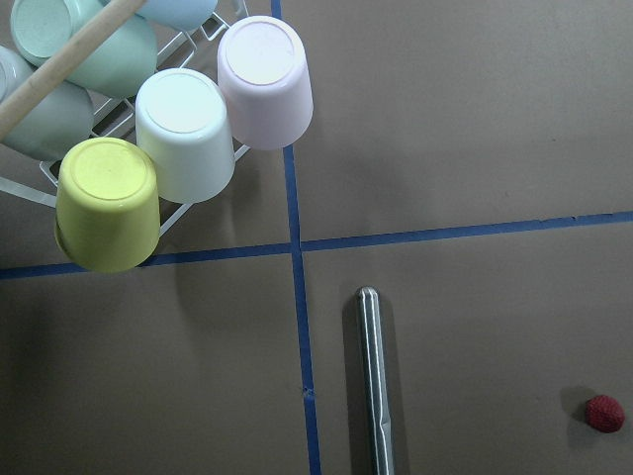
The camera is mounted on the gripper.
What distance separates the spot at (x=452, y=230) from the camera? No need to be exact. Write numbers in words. Forty-four centimetres
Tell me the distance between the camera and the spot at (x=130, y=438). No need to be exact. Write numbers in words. Forty-two centimetres
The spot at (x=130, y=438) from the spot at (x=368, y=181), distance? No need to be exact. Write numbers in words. Thirty-two centimetres
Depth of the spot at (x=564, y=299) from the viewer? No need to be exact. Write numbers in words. Forty-three centimetres
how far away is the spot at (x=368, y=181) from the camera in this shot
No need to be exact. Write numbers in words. Forty-four centimetres
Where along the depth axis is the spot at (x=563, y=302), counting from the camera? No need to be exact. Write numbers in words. Forty-two centimetres
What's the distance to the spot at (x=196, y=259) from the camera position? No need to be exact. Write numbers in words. Forty-four centimetres
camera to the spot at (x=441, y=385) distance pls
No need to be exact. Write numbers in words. Forty-two centimetres
